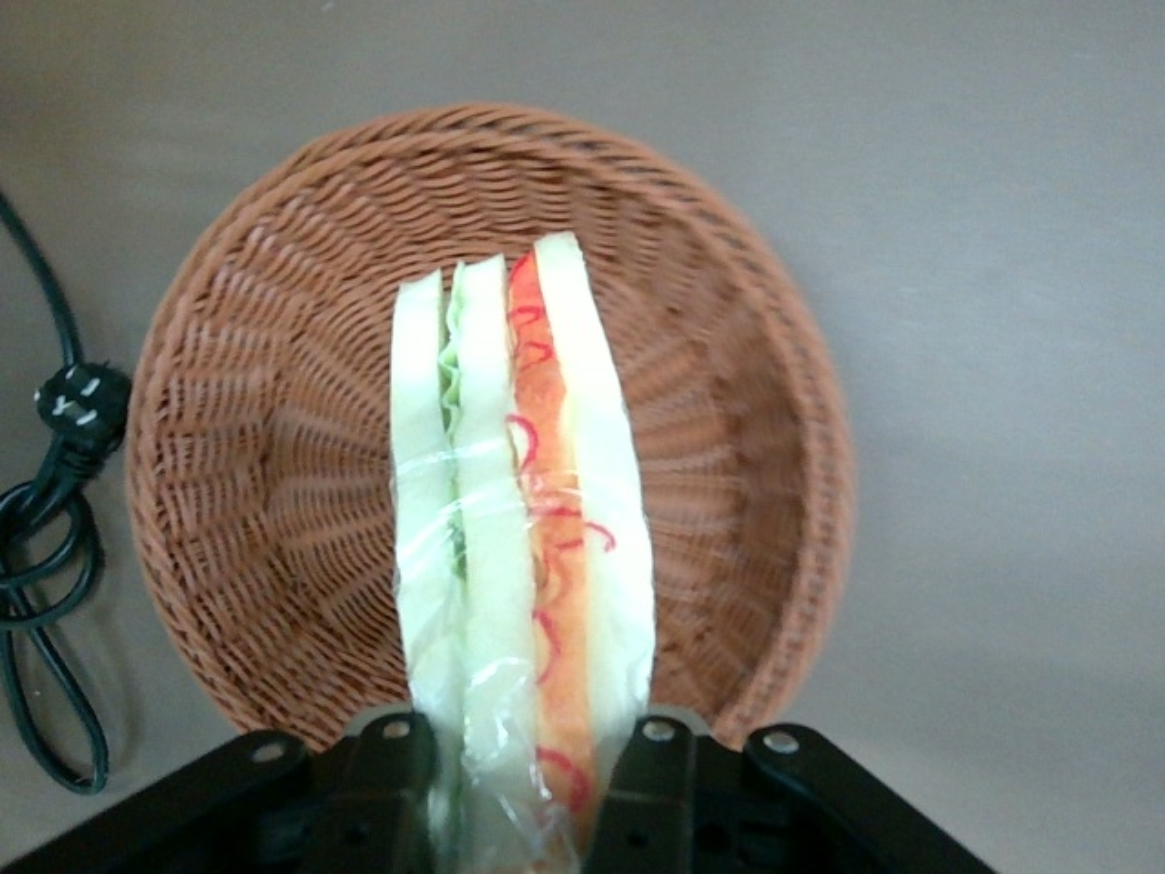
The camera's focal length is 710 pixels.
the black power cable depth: 326 millimetres
